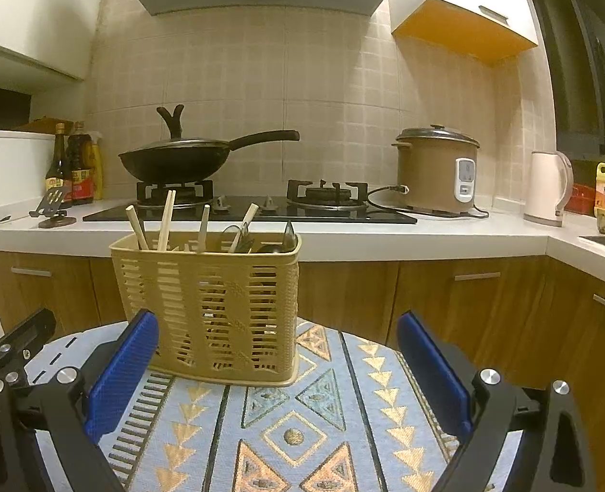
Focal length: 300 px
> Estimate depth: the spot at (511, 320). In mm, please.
About 626 mm from the camera.
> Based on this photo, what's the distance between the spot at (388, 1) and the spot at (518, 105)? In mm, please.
It comes to 692 mm.
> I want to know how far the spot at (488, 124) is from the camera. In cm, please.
The spot at (488, 124) sits about 105.9 cm away.
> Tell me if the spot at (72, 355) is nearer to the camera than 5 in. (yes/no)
no
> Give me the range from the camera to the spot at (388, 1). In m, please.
That's 0.876 m.
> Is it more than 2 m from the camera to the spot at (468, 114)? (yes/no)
no
